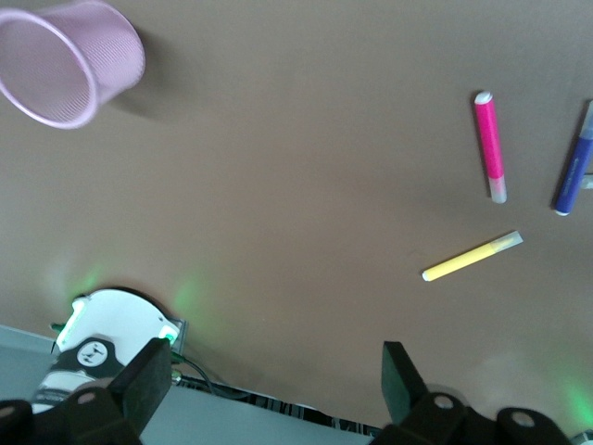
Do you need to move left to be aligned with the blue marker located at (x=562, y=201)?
no
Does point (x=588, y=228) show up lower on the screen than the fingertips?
no
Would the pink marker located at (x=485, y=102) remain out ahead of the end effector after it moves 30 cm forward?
no
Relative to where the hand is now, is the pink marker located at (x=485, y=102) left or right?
right
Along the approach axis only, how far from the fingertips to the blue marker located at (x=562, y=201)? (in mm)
roughly 239 mm
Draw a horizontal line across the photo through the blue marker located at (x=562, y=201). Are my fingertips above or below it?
below
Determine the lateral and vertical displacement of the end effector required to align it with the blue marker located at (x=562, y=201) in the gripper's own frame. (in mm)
right 303 mm / up 69 mm
